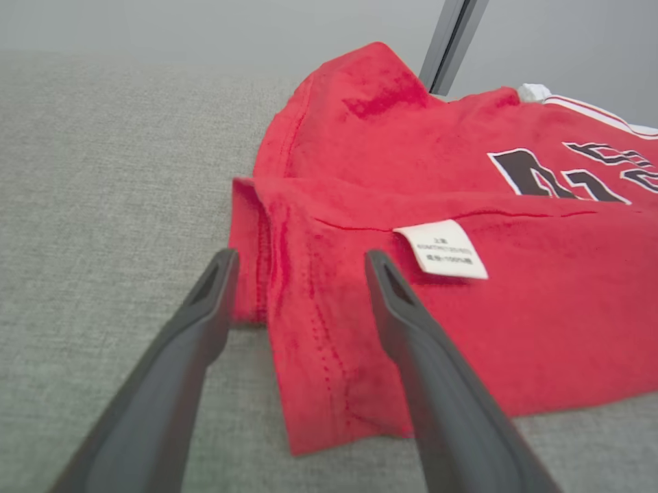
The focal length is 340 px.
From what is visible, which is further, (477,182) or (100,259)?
(477,182)

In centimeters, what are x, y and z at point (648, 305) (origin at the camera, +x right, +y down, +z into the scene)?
(12.8, 2.4, 13.6)

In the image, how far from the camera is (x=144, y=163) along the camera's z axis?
162mm

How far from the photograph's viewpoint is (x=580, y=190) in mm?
205

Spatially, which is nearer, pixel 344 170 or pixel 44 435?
pixel 44 435

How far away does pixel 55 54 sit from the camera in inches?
10.22

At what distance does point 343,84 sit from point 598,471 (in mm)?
219

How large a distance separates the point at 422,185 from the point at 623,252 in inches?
3.61

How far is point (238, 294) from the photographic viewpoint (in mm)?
118

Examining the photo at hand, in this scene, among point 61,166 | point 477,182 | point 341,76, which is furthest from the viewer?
point 341,76

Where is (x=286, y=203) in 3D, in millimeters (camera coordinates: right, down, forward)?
(-17, -17, 134)

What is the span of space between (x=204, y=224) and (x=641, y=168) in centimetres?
29.7

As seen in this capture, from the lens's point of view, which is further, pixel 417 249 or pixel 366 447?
pixel 417 249

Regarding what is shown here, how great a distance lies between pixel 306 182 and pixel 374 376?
3.47 inches

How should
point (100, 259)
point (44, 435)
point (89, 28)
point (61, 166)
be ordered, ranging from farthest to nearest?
point (89, 28), point (61, 166), point (100, 259), point (44, 435)

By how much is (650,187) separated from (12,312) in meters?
0.342

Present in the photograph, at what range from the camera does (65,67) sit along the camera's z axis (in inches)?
9.46

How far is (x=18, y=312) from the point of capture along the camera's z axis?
10.3 centimetres

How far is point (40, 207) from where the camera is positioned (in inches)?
5.22

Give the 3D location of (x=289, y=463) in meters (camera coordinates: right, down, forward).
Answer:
(-0.011, 0.059, 0.091)

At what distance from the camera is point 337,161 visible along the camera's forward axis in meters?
0.178

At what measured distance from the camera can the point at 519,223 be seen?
5.87 inches

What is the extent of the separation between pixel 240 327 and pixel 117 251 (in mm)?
58
